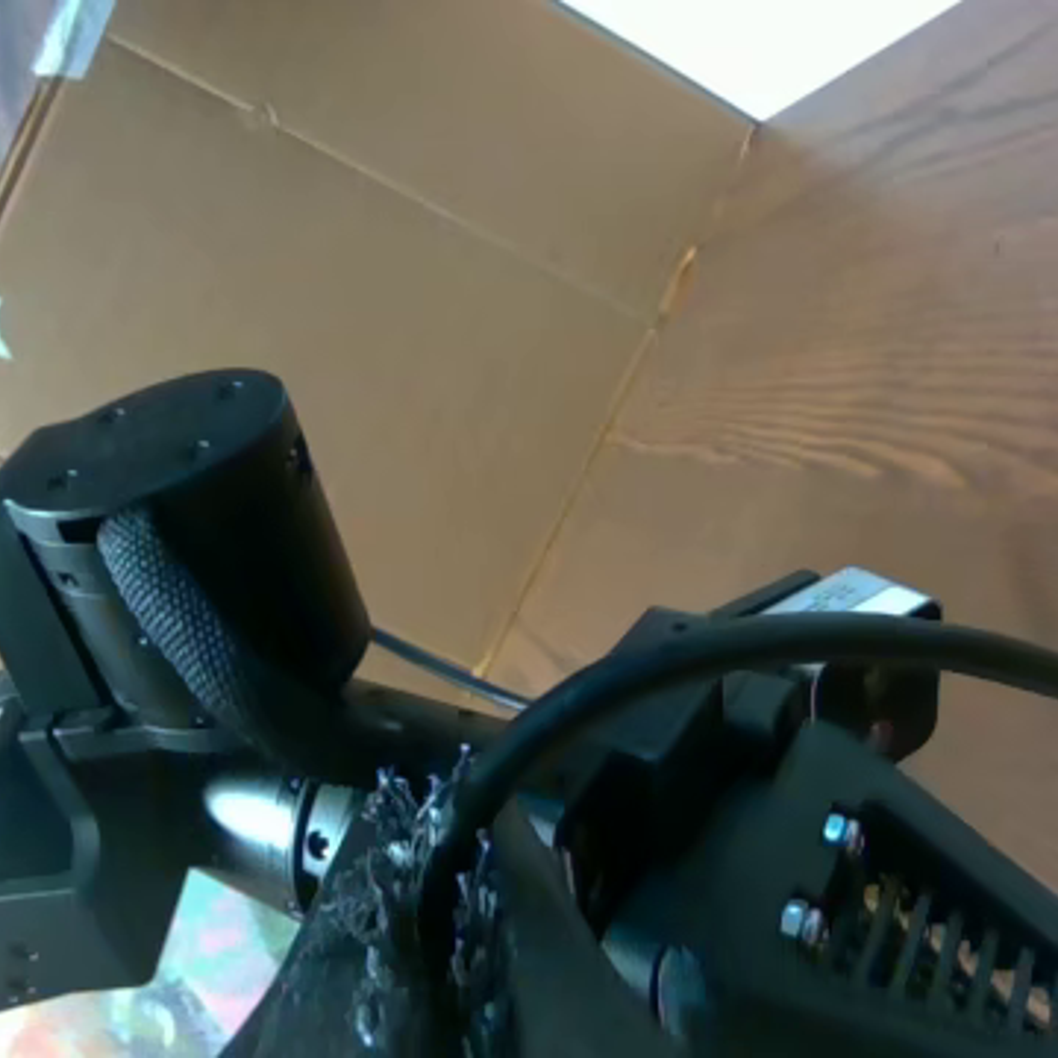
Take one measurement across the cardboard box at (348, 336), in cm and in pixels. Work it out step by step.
Real size ≈ 59.2 cm
Edges: (2, 180), (592, 446)
Size in pixels = √((592 - 2)² + (446 - 180)²) = 647 px
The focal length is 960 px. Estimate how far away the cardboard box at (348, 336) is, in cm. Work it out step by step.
Depth = focal length × real size / size in pixels = 960 × 59.2 / 647 = 87.8 cm
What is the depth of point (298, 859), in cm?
18.9
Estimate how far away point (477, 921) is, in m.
0.071
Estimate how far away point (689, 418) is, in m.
0.755
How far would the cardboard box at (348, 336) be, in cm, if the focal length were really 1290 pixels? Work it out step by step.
Depth = focal length × real size / size in pixels = 1290 × 59.2 / 647 = 118.0 cm
